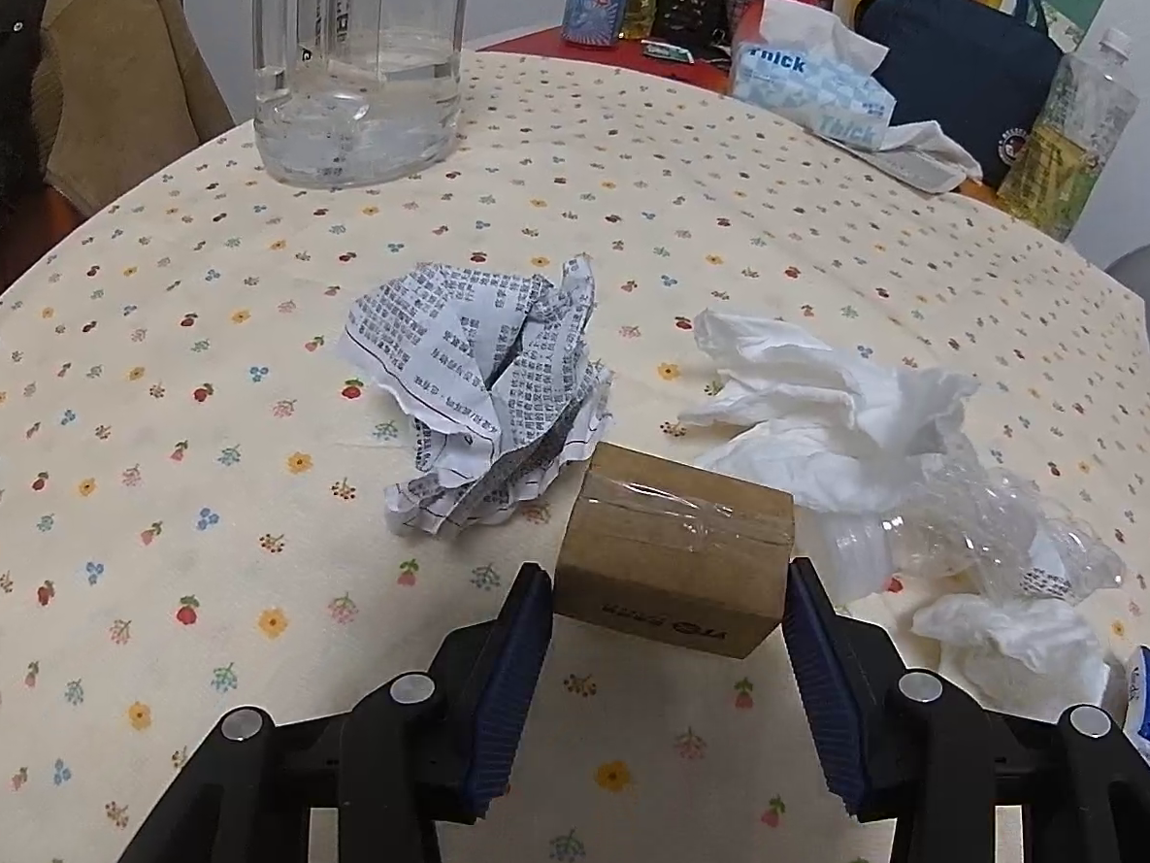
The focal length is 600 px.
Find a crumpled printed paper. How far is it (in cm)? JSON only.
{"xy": [484, 397], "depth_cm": 12.8}
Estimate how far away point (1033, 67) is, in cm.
44.0
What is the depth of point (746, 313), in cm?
24.8
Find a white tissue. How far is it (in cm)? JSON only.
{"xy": [834, 412], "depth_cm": 15.8}
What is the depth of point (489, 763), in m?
0.071
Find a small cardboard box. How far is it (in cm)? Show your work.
Location: (678, 557)
Edge pixels: (566, 525), (785, 586)
Size in the image = √((785 - 566)² + (586 - 525)²) = 227 px
True size ≈ 4.5 cm
Distance = focal length × true size / size in the image = 600 × 4.5 / 227 = 11.9 cm
